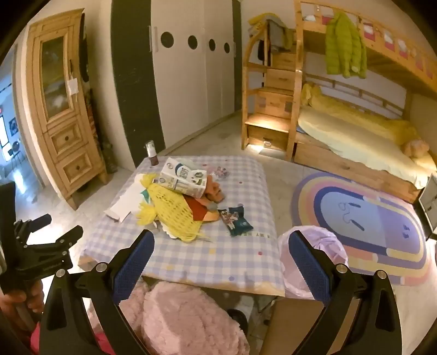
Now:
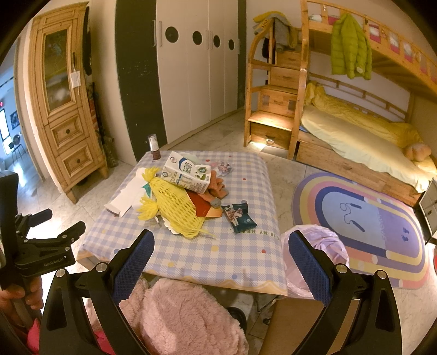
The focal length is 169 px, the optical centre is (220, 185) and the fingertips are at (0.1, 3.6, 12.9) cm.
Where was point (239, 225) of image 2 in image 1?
[236, 228]
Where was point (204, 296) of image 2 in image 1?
[202, 298]
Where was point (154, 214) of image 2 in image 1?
[153, 219]
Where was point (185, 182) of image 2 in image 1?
[181, 187]
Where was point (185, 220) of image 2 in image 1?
[182, 225]
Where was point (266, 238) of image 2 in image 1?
[262, 240]
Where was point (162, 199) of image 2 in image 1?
[160, 205]
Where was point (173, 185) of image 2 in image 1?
[170, 191]
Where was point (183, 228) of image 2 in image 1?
[180, 232]
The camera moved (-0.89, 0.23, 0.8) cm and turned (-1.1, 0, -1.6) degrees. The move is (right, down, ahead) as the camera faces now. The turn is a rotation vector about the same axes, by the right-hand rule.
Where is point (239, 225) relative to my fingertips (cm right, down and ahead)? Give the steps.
In image 1: (236, 228)
Lens distortion: small
With the camera's turn undone = (236, 228) rotated by (1.1, 0, 1.6) degrees = (235, 225)
Parallax in x = 235 − 239 = -4 px, too small to triangulate
Estimated depth ≈ 34.2 cm
Right of the camera ≈ 4.0 cm
Down from the camera ≈ 8.1 cm
Offset = (right, down, depth) − fingertips = (4.0, 8.1, 34.2) − (0.1, 3.6, 12.9) = (3.9, 4.5, 21.3) cm
Between the fingers? no
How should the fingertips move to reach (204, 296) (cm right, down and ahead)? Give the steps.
In image 1: (202, 298)
Lens distortion: too large to triangulate
Estimated depth ≈ 25.1 cm
Right of the camera ≈ -2.9 cm
Down from the camera ≈ 19.6 cm
Offset = (right, down, depth) − fingertips = (-2.9, 19.6, 25.1) − (0.1, 3.6, 12.9) = (-3.0, 16.0, 12.2) cm
Between the fingers? no
